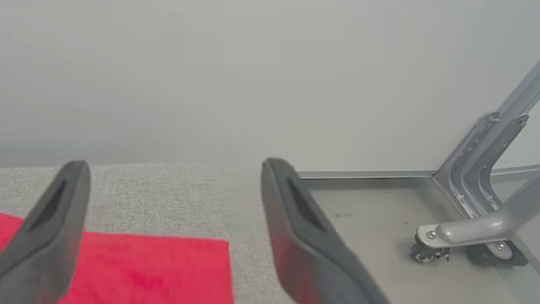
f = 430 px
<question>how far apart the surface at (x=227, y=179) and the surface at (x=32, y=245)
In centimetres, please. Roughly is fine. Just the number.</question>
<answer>27</answer>
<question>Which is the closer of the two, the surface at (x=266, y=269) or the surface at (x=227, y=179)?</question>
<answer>surface at (x=266, y=269)</answer>
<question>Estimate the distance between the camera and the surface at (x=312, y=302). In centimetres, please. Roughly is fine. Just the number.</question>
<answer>8</answer>
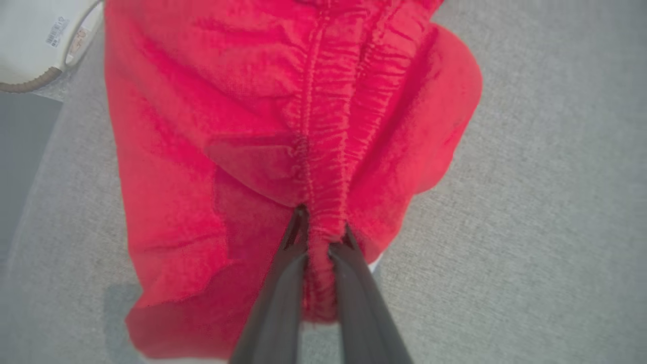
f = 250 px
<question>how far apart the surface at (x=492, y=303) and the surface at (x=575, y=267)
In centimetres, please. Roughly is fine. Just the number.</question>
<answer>7</answer>
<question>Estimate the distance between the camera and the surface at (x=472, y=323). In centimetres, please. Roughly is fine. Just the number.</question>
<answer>14</answer>
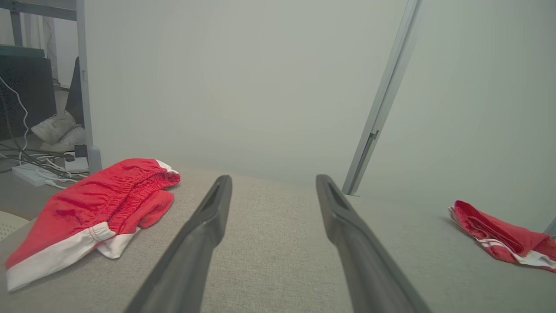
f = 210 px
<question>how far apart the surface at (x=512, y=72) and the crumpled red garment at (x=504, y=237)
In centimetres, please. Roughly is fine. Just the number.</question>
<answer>64</answer>
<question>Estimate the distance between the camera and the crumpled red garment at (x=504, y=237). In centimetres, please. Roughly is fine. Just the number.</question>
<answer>41</answer>
